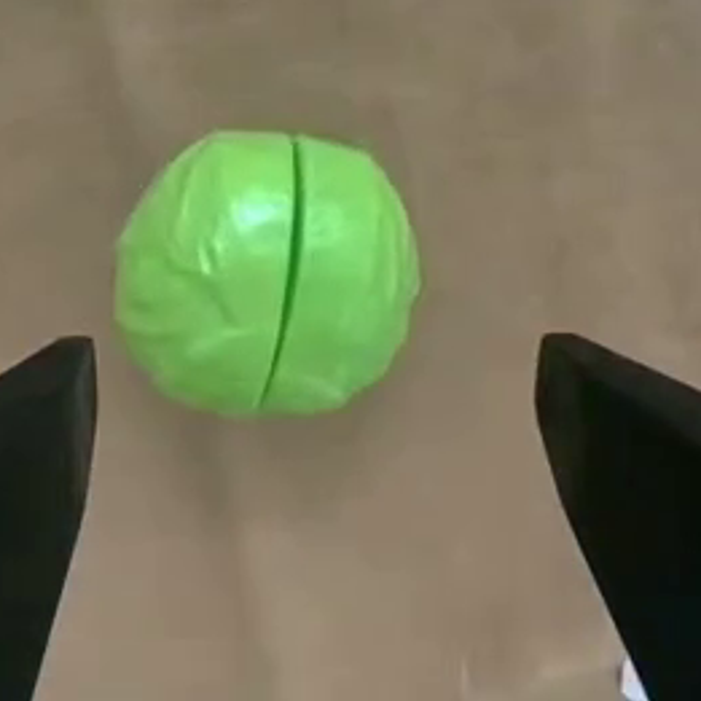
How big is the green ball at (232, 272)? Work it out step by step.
Real span ≈ 4.9 cm
Edges: (114, 272), (420, 272)
Span in pixels = 420 - 114 = 306 px
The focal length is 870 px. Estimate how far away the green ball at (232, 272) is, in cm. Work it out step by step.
Distance = focal length · real span / span in pixels = 870 · 4.9 / 306 = 13.9 cm
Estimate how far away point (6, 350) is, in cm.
18.1
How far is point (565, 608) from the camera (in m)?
0.212
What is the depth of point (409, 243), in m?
0.142
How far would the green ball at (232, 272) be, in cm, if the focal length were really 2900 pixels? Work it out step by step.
Distance = focal length · real span / span in pixels = 2900 · 4.9 / 306 = 46.4 cm
